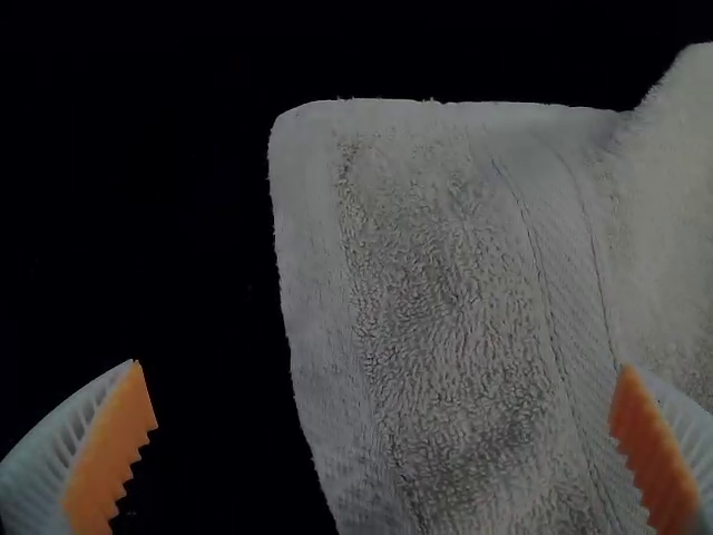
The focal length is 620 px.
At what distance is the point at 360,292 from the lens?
160 mm

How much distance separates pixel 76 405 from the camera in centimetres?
9.8

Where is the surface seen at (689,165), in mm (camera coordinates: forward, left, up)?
(180, -101, 38)

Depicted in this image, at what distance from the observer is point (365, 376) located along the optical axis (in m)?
0.15

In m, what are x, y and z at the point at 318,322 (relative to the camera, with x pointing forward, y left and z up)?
(0.157, 0.018, -0.011)

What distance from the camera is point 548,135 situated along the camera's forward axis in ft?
0.60

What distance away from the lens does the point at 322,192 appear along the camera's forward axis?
17.1 centimetres

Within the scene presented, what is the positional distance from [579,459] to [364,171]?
0.10 m

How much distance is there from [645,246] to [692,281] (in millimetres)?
22

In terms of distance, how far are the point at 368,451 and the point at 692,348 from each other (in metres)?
0.10

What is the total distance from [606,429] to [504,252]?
57 millimetres

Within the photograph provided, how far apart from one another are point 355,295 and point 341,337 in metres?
0.01

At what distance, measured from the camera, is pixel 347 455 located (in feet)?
0.48

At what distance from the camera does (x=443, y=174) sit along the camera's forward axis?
0.17 meters

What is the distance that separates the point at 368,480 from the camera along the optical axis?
0.471 ft

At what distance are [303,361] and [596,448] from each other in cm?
8.1

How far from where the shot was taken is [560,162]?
0.17 meters

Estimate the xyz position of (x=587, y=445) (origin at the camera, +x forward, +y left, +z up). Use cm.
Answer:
(15.2, -5.3, -4.5)
